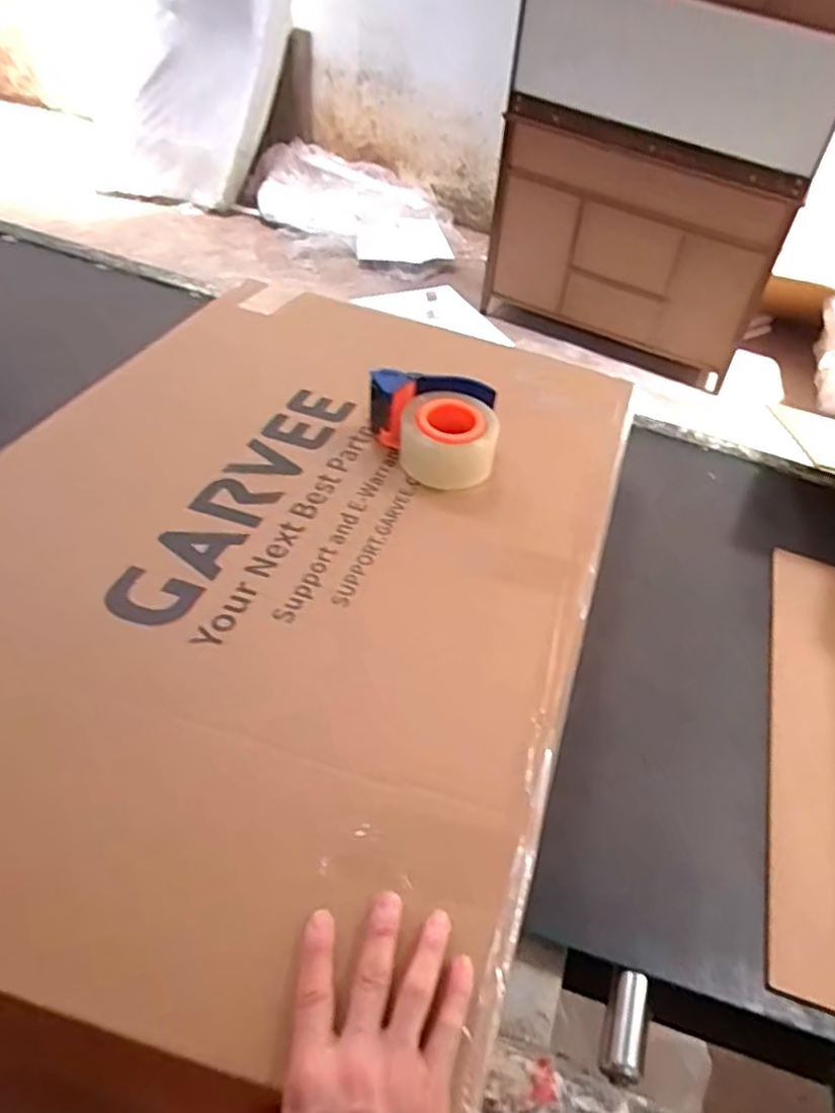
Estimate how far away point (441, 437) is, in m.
0.70
